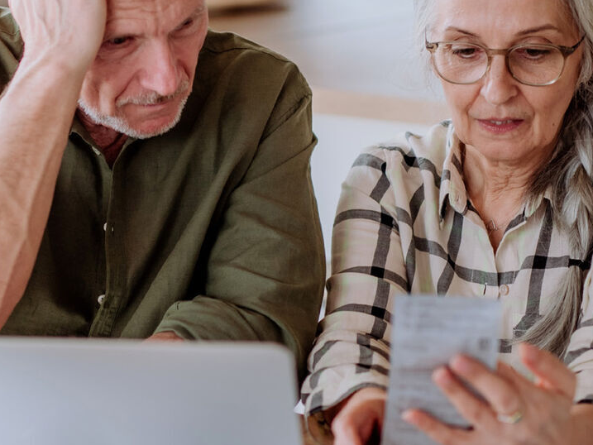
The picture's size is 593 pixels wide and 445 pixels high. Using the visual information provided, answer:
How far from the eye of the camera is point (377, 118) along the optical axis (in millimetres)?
2252

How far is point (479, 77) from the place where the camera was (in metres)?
1.38

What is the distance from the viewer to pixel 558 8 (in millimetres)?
1357

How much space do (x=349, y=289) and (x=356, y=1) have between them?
1891 millimetres

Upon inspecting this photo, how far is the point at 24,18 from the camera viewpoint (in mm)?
1323

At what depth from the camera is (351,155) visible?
2496 millimetres

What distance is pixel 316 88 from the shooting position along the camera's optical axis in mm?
2294

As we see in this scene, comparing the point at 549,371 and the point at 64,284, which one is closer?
the point at 549,371

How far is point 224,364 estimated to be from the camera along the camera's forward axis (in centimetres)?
88

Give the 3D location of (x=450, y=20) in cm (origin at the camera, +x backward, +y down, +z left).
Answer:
(-137, -20, -16)

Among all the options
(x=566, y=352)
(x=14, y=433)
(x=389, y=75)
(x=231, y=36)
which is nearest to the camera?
(x=14, y=433)

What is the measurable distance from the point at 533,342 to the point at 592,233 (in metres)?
0.13

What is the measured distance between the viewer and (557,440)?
1.05 m

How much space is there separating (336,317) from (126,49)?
336 millimetres

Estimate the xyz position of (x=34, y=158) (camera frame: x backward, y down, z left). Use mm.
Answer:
(-1270, -60, 244)

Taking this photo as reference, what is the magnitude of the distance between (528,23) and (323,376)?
0.40 m

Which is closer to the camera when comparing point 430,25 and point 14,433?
point 14,433

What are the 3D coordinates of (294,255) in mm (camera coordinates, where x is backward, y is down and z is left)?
(-1407, 34, 2)

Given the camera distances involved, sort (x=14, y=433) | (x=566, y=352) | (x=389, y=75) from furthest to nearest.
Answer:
1. (x=389, y=75)
2. (x=566, y=352)
3. (x=14, y=433)

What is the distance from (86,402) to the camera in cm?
91

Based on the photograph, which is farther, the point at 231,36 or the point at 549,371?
the point at 231,36

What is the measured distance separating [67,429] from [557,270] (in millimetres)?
633

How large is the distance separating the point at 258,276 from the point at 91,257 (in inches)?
7.7
